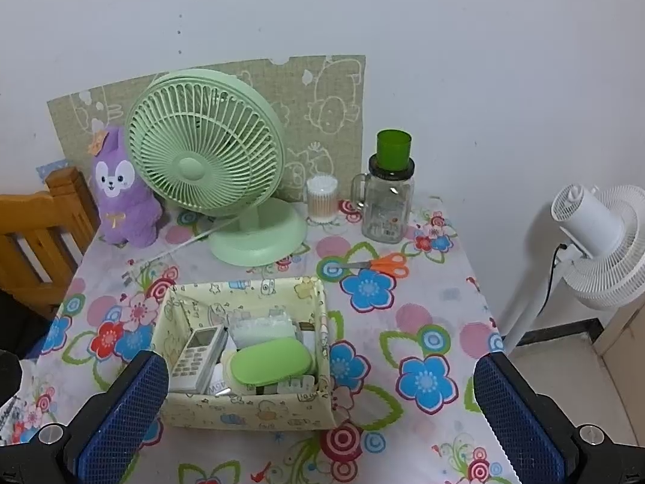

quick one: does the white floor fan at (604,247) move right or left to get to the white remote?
left
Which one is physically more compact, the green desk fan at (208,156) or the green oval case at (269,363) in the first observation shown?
green oval case
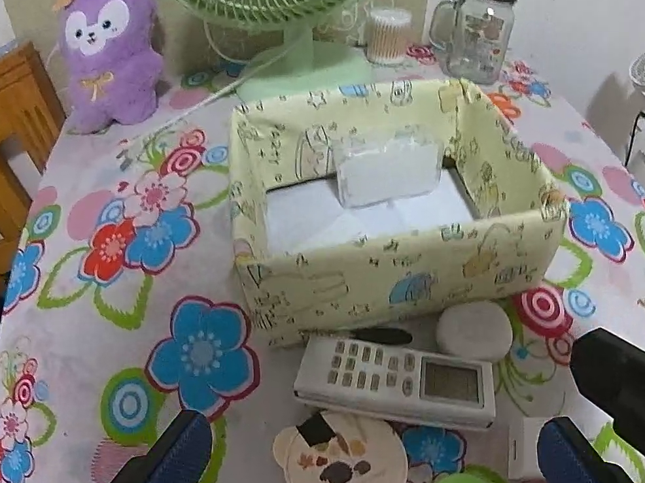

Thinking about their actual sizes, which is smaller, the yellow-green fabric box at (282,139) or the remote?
remote
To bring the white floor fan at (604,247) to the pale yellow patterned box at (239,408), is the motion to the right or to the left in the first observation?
left
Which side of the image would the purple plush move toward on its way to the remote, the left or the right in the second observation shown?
right
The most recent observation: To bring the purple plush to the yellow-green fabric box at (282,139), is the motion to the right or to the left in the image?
right
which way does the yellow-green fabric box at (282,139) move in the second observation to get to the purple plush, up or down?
up
